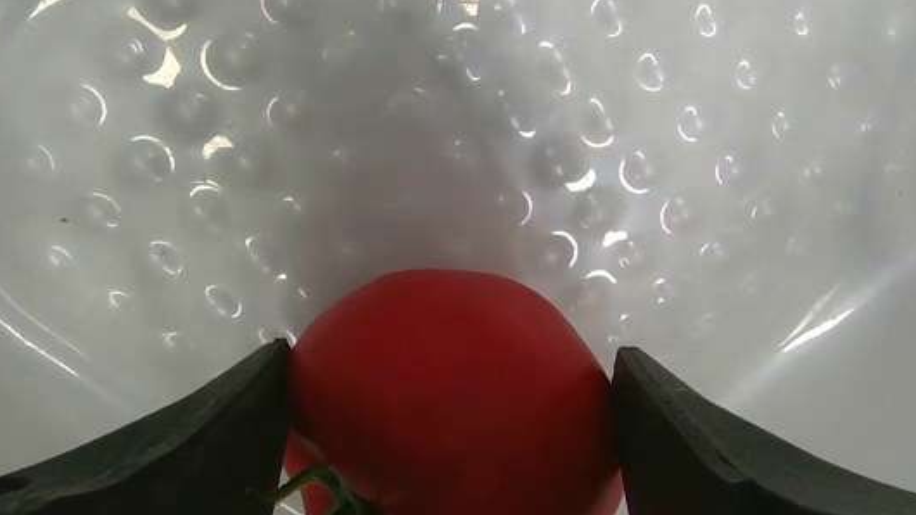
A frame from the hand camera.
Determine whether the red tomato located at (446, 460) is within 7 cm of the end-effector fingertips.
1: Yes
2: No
1
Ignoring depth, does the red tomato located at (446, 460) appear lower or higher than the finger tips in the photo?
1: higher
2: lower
2
